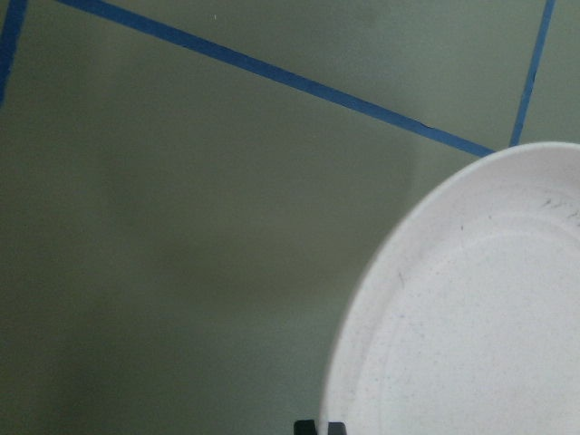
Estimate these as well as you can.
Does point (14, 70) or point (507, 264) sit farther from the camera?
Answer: point (14, 70)
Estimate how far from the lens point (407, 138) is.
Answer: ~35.3 centimetres
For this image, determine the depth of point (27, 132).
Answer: ~26.7 centimetres
